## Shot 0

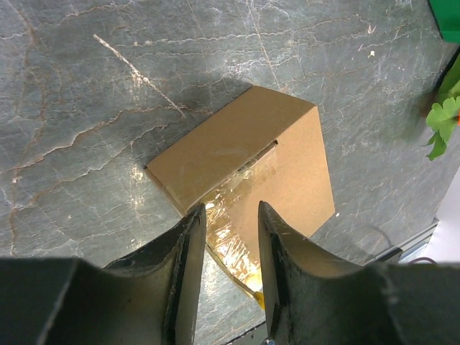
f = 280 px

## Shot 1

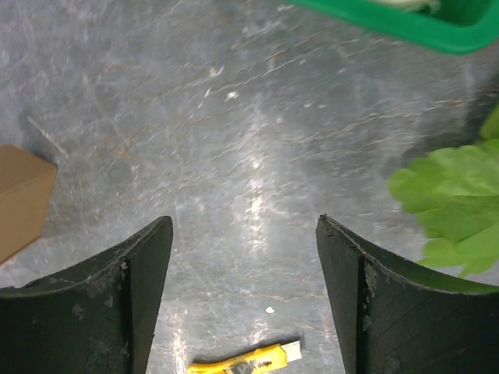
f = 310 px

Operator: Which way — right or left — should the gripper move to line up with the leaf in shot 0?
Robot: right
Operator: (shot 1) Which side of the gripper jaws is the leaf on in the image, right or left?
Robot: right
